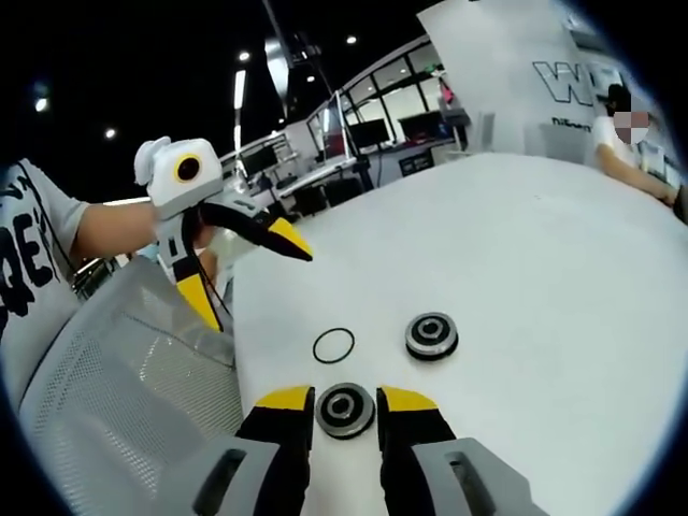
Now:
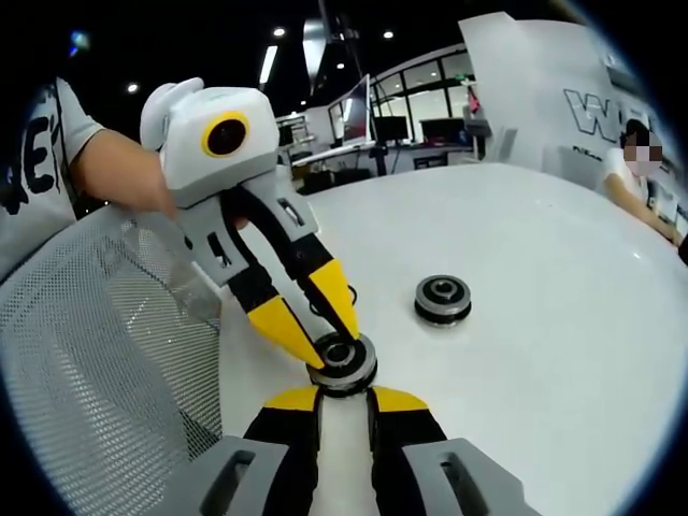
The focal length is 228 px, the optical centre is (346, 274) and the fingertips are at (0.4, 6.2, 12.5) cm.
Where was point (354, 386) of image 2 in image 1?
[356, 432]
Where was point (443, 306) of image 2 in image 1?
[431, 348]
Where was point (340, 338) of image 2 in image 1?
[341, 390]
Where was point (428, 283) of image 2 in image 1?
[416, 324]
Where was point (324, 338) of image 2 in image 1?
[328, 391]
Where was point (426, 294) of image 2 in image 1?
[414, 336]
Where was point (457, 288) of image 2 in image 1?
[443, 326]
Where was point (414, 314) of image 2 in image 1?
[407, 352]
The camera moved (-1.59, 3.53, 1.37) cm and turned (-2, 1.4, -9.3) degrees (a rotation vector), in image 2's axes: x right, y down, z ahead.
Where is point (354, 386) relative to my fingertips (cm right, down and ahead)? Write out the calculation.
In image 1: (356, 432)
Lens distortion: too large to triangulate
Depth ~ 11.2 cm
Right of the camera ~ 0.5 cm
Down from the camera ~ 6.0 cm
Offset = (right, down, depth) - fingertips = (0.5, 6.0, 11.2) - (0.4, 6.2, 12.5) = (0.1, -0.2, -1.3) cm
If I closed now, would that point be between the fingertips? yes
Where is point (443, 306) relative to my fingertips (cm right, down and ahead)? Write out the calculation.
In image 1: (431, 348)
Lens distortion: too large to triangulate
Depth ~ 14.3 cm
Right of the camera ~ 6.6 cm
Down from the camera ~ 2.2 cm
Offset = (right, down, depth) - fingertips = (6.6, 2.2, 14.3) - (0.4, 6.2, 12.5) = (6.2, -4.0, 1.8) cm
If I closed now, would that point be between the fingertips? no
